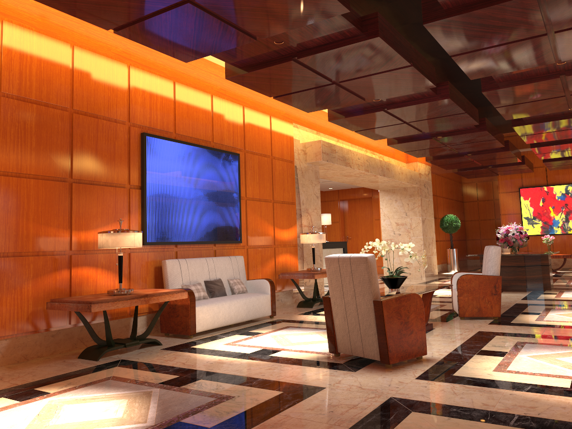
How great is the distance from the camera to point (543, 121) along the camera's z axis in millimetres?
9664

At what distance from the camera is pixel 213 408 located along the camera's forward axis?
10.8 ft

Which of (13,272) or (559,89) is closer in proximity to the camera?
(13,272)

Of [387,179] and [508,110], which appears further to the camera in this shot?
[387,179]

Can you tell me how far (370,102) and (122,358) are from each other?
17.9 feet

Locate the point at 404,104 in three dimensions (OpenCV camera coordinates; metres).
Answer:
(1.96, -1.49, 8.19)

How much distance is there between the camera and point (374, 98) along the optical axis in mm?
7660

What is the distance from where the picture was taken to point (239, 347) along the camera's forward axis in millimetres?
5288

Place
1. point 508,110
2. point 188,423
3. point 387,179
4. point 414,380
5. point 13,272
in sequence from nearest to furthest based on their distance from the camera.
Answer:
point 188,423, point 414,380, point 13,272, point 508,110, point 387,179

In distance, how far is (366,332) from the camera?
4.30 m

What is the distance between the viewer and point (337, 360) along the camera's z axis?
4.52 metres

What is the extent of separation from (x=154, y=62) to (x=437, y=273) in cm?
1208

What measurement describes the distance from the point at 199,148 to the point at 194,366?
3592 millimetres

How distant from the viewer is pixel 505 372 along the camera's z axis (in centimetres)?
392

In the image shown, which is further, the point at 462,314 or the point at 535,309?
the point at 535,309

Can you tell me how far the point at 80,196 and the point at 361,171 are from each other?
23.6ft

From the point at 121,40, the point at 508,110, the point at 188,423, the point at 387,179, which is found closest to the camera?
the point at 188,423

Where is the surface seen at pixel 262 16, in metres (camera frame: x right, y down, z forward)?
(-0.23, -1.73, 4.81)

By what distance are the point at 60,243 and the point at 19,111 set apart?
144cm

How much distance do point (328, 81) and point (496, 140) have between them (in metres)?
6.12

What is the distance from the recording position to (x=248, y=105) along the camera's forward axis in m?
8.52

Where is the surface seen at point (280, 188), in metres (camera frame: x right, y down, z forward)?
(-0.10, -0.11, 9.11)

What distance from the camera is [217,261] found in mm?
7052
